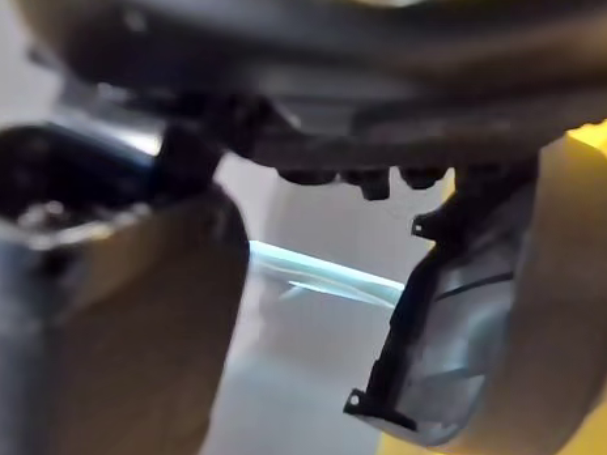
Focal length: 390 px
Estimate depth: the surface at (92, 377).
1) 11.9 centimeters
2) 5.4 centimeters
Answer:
2
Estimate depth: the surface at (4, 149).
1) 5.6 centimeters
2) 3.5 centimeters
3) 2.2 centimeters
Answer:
1
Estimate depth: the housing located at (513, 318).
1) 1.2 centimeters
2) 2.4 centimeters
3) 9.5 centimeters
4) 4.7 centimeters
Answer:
3
